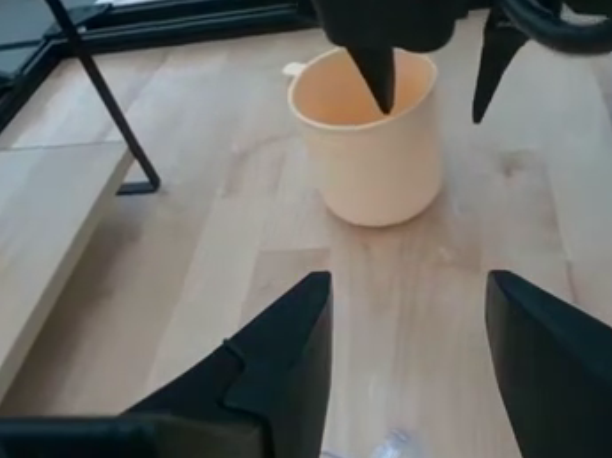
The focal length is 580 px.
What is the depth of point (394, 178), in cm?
32.9
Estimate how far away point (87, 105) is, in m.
0.55
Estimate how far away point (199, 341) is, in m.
0.33
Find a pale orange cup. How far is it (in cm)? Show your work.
Location: (373, 150)
Endpoints: (303, 142), (438, 132)
Size in pixels = sqrt((438 - 303)**2 + (142 - 132)**2) = 135 px
Actual size ~ 7.6 cm
Depth = focal length * actual size / size in pixels = 580 * 7.6 / 135 = 32.7 cm
